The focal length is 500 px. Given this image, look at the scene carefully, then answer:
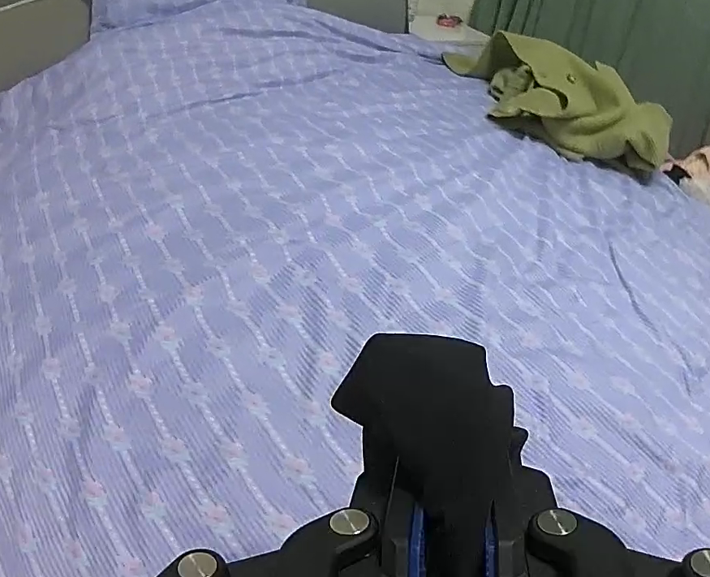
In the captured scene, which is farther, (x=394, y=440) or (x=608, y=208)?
(x=608, y=208)

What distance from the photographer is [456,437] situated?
0.306 ft

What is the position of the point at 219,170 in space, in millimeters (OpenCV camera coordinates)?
(-245, -206, 846)

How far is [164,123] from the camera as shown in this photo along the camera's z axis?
3.137 ft

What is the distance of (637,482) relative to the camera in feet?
1.62

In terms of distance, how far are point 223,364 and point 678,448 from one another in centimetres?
58.9

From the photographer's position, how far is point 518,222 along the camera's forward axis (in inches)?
33.54

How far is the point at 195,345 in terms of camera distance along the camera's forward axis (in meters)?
0.58

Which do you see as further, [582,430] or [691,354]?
[691,354]

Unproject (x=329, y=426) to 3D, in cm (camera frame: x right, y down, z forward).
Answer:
(-3.1, 14.8, 52.5)

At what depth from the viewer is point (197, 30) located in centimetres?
114.6

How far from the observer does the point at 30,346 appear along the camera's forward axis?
54.7 centimetres

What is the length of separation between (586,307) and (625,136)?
0.57m

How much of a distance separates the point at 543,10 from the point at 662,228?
1523 millimetres

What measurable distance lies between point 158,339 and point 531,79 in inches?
43.08

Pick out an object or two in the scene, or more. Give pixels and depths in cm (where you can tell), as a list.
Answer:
- olive green garment (572, 98): 111.6 cm
- pants (434, 398): 10.1 cm
- grey headboard (12, 9)
- bed (215, 236): 72.1 cm

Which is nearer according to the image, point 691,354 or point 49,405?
point 49,405

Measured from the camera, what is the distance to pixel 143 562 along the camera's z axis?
0.39 metres
